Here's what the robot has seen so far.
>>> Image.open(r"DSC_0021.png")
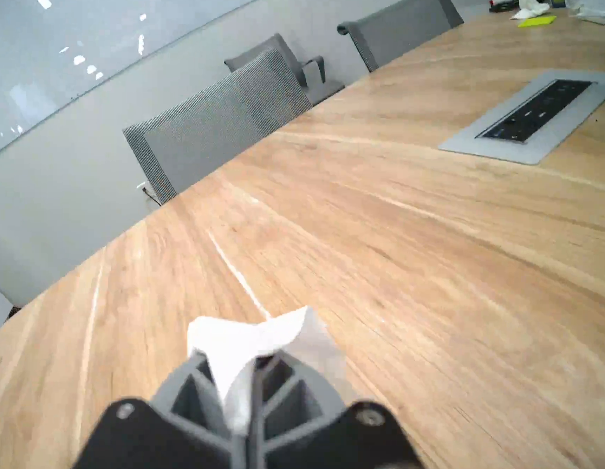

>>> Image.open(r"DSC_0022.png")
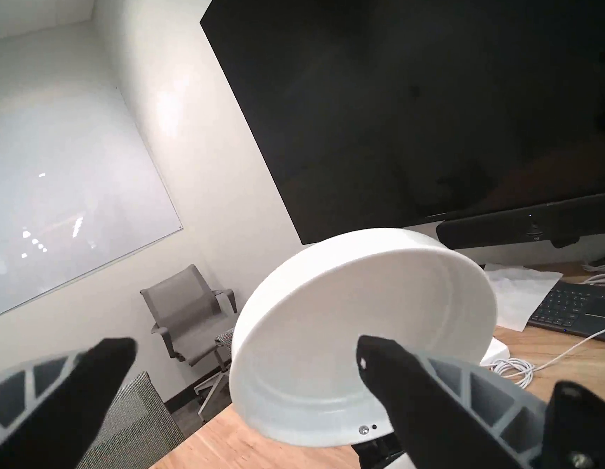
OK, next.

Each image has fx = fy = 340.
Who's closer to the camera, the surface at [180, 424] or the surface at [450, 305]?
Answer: The surface at [450, 305] is nearer.
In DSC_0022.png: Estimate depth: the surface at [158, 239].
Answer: Depth: 2.383 meters.
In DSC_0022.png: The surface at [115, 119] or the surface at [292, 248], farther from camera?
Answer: The surface at [115, 119] is further away.
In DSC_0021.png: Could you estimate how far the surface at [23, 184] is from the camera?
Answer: Approximately 1.911 meters.
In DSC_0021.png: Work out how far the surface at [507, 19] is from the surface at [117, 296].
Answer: About 1.110 meters apart.
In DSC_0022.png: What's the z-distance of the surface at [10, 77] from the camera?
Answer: Close to 1.891 meters.
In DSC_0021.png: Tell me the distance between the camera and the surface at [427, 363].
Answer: Depth: 0.198 meters.
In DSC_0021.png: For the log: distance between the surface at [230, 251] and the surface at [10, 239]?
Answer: 2.456 meters or so.
